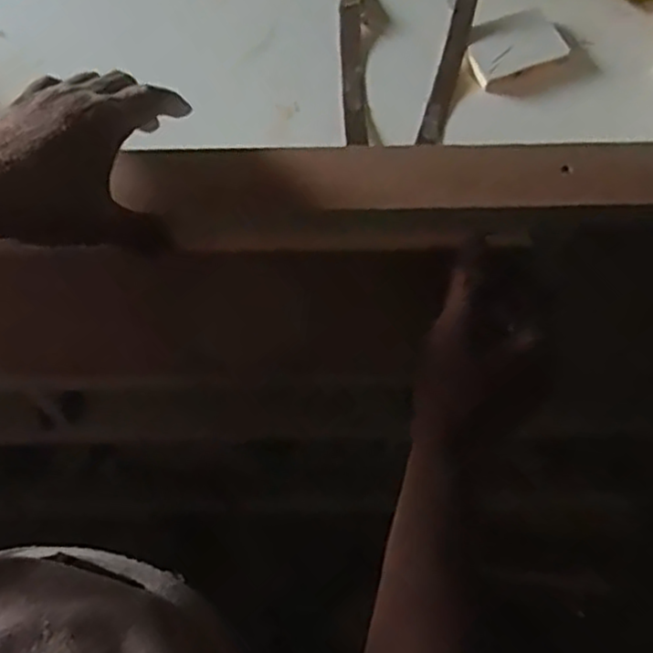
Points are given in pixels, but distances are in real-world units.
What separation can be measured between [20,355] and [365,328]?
1.254 feet

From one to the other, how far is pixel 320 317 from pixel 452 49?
362 mm

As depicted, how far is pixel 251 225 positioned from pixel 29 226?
134 mm

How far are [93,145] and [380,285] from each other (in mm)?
468

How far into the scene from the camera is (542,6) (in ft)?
3.11

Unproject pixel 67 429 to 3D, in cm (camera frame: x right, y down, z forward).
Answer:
(-32.9, 13.1, 90.7)

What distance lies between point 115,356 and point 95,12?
0.46m

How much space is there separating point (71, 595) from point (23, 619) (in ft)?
0.10

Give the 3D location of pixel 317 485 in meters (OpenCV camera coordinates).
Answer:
(-0.018, 0.281, 1.290)

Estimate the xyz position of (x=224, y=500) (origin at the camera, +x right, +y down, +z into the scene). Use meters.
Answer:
(-0.186, 0.313, 1.306)

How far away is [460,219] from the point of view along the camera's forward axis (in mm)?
462

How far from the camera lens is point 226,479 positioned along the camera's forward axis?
4.315 feet

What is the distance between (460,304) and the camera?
17.73 inches

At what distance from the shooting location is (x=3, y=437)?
2.869ft

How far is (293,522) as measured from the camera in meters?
1.28

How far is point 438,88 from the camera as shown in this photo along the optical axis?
0.87 m

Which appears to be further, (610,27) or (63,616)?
(610,27)

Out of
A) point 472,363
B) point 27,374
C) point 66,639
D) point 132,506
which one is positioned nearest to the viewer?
point 66,639

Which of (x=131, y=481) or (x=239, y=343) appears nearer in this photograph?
(x=239, y=343)

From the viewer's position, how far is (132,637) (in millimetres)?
331

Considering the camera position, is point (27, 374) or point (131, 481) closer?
point (27, 374)

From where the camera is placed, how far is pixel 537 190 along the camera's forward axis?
46.1 centimetres

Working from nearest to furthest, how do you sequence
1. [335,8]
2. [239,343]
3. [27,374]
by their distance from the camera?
1. [27,374]
2. [239,343]
3. [335,8]
